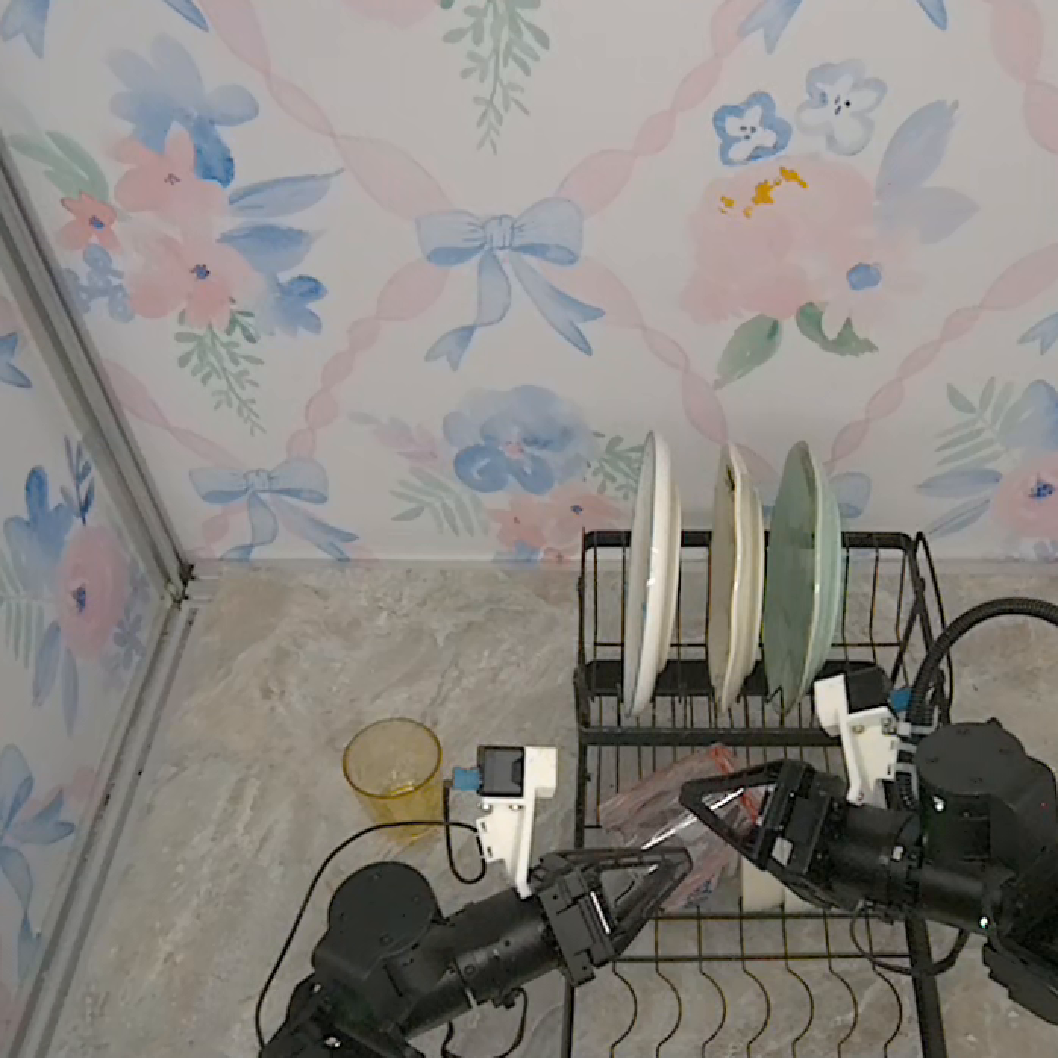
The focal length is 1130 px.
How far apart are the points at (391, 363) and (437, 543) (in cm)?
22.4
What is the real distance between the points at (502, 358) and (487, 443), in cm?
10.4
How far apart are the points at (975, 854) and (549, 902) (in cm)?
23.7
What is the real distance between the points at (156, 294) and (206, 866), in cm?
51.1
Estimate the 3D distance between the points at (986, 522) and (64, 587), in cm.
93.6
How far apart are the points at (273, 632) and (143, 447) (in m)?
0.223
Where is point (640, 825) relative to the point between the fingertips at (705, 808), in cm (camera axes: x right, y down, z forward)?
-4.3, 1.1, 0.0
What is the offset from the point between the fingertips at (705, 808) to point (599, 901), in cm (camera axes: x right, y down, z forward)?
-6.7, 5.0, -6.1
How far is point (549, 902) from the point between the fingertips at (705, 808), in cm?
14.4
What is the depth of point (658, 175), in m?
0.941
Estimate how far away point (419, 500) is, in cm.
120.3
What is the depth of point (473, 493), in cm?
118.9
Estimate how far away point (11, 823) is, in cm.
96.4
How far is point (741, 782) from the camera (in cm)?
69.0
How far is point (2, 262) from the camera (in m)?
0.944
